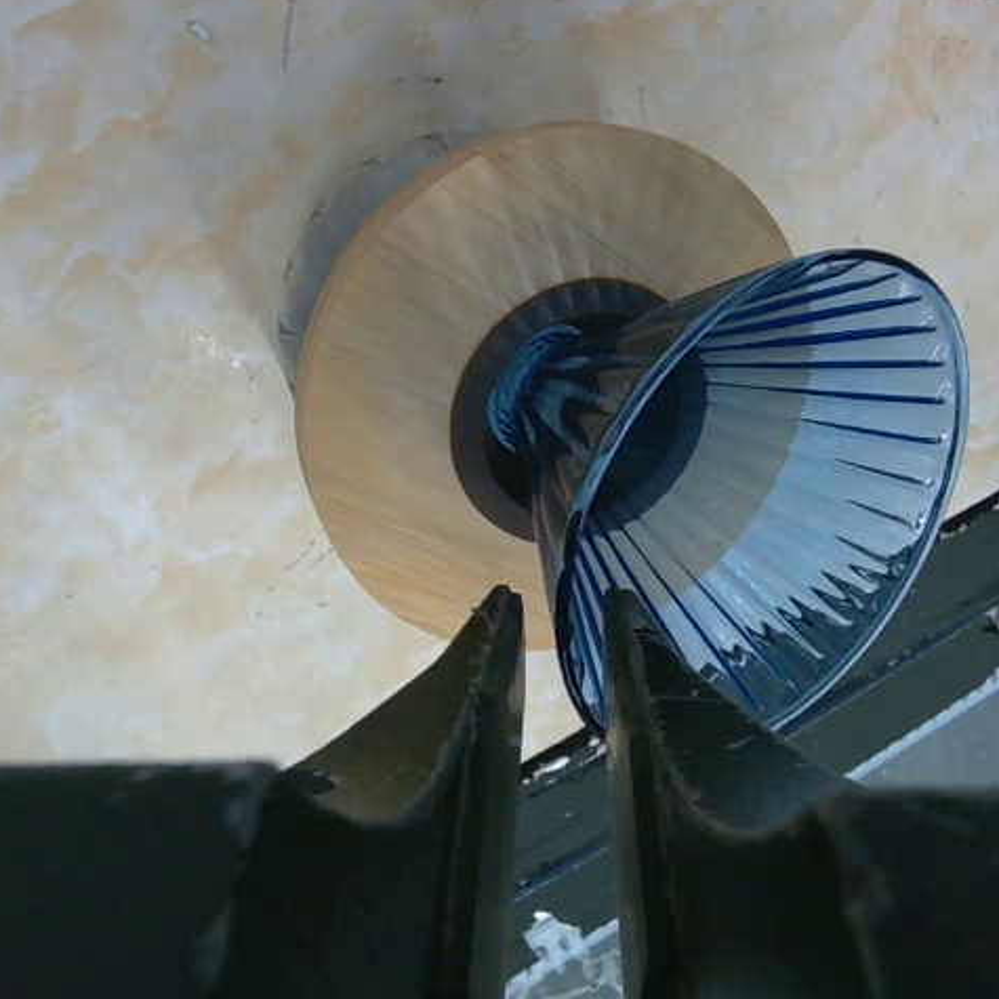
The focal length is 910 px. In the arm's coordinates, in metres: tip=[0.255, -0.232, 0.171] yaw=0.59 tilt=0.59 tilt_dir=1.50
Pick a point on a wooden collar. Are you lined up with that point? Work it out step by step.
Wooden collar: pixel (415, 369)
Where the gripper would land: (469, 493)
Gap right in the picture ≈ -0.010 m
Gap up in the picture ≈ 0.028 m
Picture right, in the arm's axes = (cos(yaw), sin(yaw)) = (cos(0.59), sin(0.59)) = (0.831, 0.556)
Picture up, in the arm's axes = (-sin(yaw), cos(yaw)) = (-0.556, 0.831)
Move = gap right · picture right + gap up · picture up = -0.010 · (0.831, 0.556) + 0.028 · (-0.556, 0.831) = (-0.024, 0.018) m
Goal = tip + move = (0.255, -0.232) + (-0.024, 0.018) = (0.231, -0.214) m
Distance to move = √((-0.024)² + 0.018²) = 0.030 m
Lined up (within 0.02 m)? 0.030 ≥ 0.02, so no
